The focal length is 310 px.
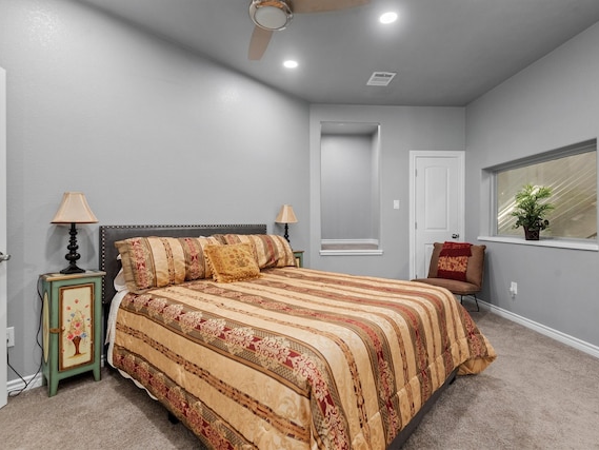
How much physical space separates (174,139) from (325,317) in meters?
2.35

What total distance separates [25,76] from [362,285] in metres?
2.77

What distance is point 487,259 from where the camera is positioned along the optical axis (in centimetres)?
399

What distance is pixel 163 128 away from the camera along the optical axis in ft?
9.61

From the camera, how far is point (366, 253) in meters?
4.52

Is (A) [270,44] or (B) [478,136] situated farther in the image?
(B) [478,136]

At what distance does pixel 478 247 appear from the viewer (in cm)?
382

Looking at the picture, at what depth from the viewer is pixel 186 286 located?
2288mm

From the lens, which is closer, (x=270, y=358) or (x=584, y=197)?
(x=270, y=358)

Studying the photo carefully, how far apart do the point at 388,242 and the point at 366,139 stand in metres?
2.74

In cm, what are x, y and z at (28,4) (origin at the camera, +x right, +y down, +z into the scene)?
(-186, -152, 221)

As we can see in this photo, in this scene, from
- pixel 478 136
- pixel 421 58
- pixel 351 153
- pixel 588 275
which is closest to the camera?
pixel 588 275

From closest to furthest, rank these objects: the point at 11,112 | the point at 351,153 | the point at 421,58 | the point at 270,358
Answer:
the point at 270,358
the point at 11,112
the point at 421,58
the point at 351,153

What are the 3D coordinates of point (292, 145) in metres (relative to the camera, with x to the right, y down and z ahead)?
(-0.09, -1.06, 4.18)

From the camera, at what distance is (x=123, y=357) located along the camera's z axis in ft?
6.95

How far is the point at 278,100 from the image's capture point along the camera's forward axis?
401cm

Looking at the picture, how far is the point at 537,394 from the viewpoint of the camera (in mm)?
1985

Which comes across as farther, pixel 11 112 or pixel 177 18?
pixel 177 18

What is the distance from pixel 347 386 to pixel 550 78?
368 cm

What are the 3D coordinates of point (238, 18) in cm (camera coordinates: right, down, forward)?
(-51, -172, 262)

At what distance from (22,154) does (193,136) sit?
52.0 inches

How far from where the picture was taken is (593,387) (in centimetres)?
207

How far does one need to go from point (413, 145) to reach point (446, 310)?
3.13 m
